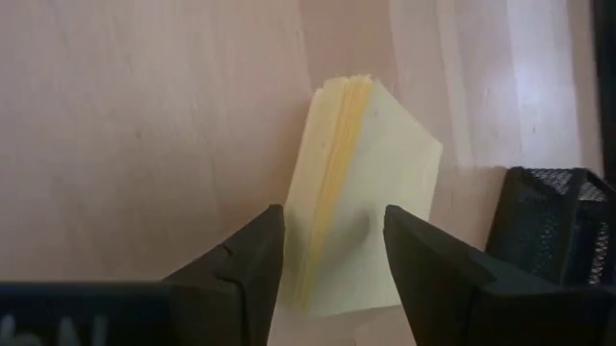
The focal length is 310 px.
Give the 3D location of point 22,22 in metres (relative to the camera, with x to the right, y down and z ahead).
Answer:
(-0.083, -0.043, 0.091)

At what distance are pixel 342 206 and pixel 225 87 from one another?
0.06 m

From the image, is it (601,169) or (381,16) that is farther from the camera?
(601,169)

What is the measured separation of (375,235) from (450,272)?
0.05 meters

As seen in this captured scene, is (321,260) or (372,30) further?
(372,30)

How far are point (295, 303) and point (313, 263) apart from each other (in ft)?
0.05

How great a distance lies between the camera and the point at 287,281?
0.11 m

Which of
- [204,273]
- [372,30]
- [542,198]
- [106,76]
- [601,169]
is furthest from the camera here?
[601,169]

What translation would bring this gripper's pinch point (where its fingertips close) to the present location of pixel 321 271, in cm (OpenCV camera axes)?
(-0.5, 1.6, -0.3)

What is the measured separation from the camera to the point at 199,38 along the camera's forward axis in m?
0.11

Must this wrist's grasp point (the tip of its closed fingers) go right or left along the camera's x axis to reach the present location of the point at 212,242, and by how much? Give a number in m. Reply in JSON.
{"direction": "left", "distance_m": 0.045}

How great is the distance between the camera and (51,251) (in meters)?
0.09

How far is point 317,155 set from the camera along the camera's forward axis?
113 mm

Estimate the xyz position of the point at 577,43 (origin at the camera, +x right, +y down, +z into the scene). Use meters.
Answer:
(0.192, -0.090, 0.220)

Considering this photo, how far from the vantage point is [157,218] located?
0.11 m

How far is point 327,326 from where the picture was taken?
0.14 meters

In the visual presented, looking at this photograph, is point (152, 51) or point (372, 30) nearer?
point (152, 51)

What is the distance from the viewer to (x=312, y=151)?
116 mm

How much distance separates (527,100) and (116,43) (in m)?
0.22

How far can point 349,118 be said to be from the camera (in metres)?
0.11

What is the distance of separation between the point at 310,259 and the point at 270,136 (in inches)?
1.94

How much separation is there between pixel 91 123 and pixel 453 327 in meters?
0.12

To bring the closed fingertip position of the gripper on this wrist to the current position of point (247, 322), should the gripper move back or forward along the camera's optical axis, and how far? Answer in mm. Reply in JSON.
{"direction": "back", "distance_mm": 44}

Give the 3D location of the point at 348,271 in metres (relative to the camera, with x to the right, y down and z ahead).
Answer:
(0.015, 0.037, 0.114)

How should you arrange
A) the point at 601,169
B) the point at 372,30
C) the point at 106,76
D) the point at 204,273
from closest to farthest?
1. the point at 204,273
2. the point at 106,76
3. the point at 372,30
4. the point at 601,169

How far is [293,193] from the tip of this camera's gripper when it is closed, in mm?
20

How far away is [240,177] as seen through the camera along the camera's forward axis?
119 mm
